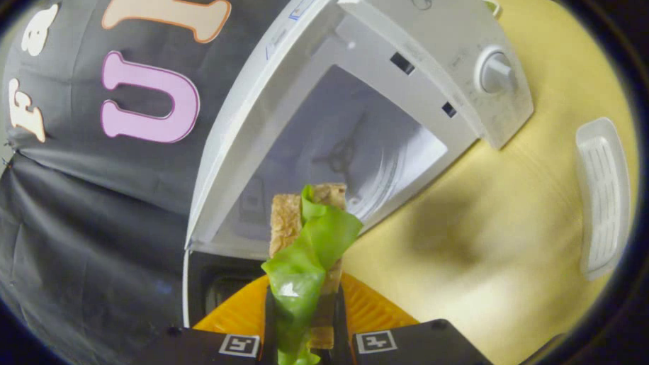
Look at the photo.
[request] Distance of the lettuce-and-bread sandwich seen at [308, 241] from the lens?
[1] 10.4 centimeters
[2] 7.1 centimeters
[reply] [1] 10.4 centimeters
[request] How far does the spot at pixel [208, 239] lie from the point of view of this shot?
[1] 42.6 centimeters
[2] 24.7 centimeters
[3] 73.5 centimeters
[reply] [2] 24.7 centimeters
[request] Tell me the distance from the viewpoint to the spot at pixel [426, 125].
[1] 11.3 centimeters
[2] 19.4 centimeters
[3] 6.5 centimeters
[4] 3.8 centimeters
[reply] [2] 19.4 centimeters
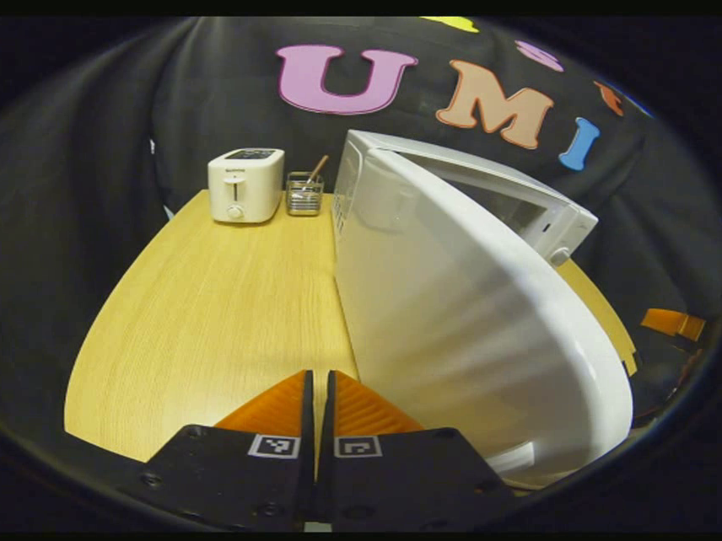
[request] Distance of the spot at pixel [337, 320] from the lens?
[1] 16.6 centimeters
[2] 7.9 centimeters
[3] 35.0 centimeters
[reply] [3] 35.0 centimeters
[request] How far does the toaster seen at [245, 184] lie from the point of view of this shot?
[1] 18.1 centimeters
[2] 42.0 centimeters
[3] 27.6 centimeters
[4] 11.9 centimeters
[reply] [2] 42.0 centimeters
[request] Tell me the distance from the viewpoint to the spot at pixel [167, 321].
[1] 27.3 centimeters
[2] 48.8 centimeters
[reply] [1] 27.3 centimeters
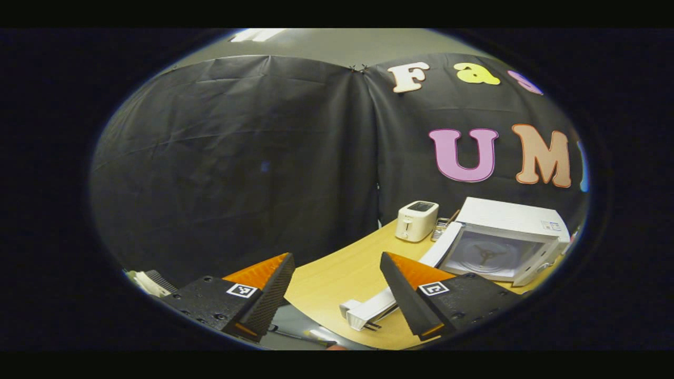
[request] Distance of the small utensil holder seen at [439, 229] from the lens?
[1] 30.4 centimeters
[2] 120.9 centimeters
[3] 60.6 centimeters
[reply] [3] 60.6 centimeters
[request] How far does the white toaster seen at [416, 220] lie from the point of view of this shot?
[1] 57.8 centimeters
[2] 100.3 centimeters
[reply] [1] 57.8 centimeters
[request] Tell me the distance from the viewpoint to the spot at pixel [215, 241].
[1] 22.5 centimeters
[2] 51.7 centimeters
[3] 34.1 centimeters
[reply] [2] 51.7 centimeters
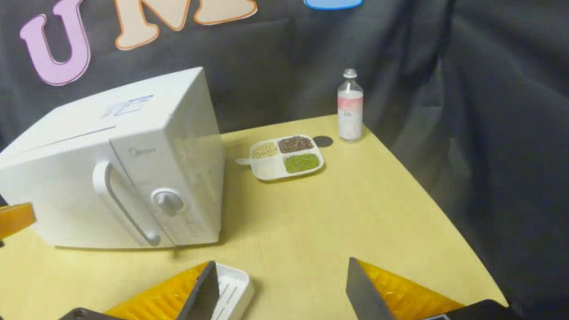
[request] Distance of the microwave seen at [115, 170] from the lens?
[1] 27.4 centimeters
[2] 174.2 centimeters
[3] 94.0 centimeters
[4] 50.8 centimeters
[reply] [1] 27.4 centimeters
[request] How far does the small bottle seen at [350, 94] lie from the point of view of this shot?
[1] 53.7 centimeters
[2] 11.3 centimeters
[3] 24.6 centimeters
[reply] [1] 53.7 centimeters
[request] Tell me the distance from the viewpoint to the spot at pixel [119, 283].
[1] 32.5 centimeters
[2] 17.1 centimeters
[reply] [1] 32.5 centimeters
